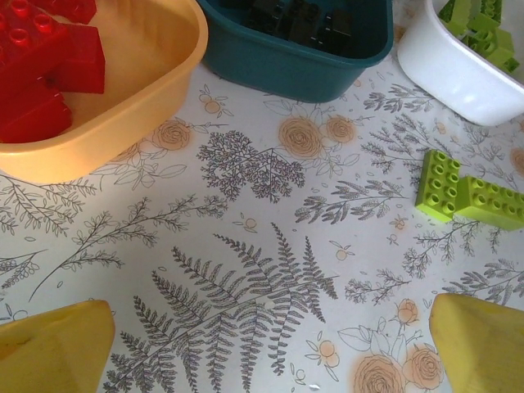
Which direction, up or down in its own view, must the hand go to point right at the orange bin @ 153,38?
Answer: up
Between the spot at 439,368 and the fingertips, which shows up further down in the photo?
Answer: the spot at 439,368
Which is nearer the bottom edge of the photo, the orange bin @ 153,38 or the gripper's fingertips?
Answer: the gripper's fingertips
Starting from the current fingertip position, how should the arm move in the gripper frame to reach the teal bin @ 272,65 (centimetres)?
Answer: right: 0.3, up: 5.7 and forward: 19.1
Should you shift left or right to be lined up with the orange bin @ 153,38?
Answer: left
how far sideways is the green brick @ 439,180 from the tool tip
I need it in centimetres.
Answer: right: 15.1
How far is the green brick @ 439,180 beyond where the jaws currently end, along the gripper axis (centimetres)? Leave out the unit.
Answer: 18.9
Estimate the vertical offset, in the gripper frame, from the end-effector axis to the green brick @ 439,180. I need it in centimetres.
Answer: down: 3.7
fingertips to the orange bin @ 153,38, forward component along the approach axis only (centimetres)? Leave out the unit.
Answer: 21.4
